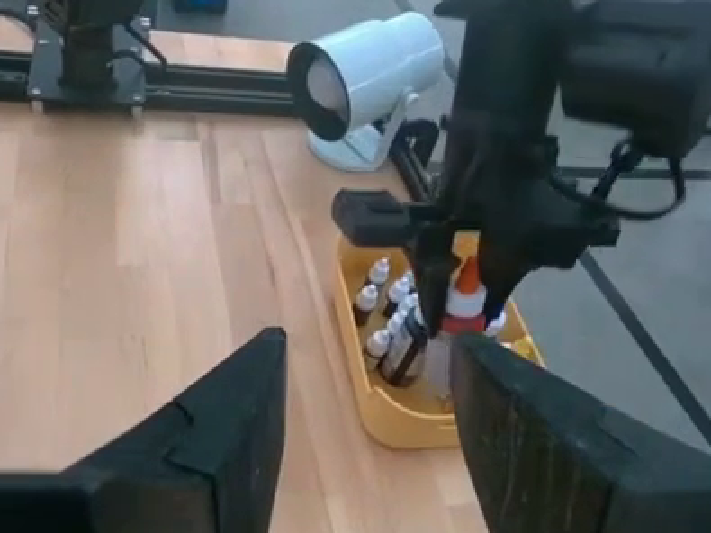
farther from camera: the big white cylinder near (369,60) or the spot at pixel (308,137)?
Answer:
the spot at pixel (308,137)
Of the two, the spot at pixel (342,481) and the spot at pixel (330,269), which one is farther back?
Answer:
the spot at pixel (330,269)
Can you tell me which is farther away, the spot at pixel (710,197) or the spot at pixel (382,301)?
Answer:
the spot at pixel (710,197)
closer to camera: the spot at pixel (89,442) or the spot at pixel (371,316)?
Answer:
the spot at pixel (89,442)
